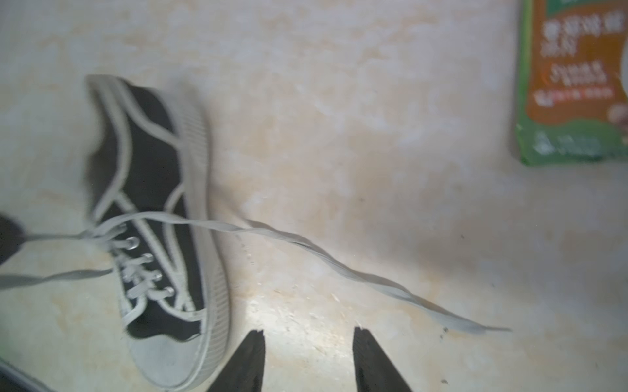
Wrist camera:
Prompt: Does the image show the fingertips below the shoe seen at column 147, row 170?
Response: yes

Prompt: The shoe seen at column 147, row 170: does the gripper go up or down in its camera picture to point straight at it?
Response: up

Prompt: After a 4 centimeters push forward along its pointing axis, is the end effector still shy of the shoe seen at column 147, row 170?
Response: yes

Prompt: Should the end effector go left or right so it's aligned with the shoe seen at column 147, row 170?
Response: left

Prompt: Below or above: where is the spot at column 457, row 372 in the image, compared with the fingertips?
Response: below

